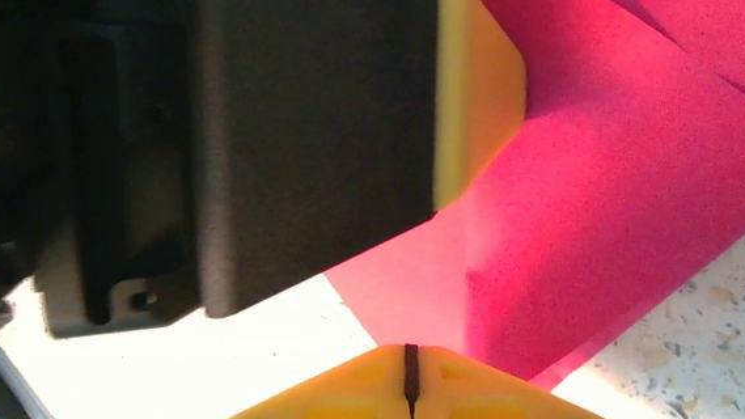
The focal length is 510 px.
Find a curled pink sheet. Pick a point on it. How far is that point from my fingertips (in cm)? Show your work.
Where the fingertips would meet: pixel (414, 373), depth ≈ 9.3 cm
Curled pink sheet: pixel (644, 161), depth ≈ 9.7 cm
Forward = object depth − fingertip depth = 9.7 − 9.3 = 0.4 cm
Right of the fingertips ≈ 4.4 cm
Down from the fingertips ≈ -3.9 cm
Total distance = √(forward² + right² + down²) = √(0.4² + 4.4² + (-3.9)²) = 5.9 cm
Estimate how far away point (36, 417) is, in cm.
26.7
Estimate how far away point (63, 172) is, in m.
0.063
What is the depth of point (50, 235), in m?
0.064
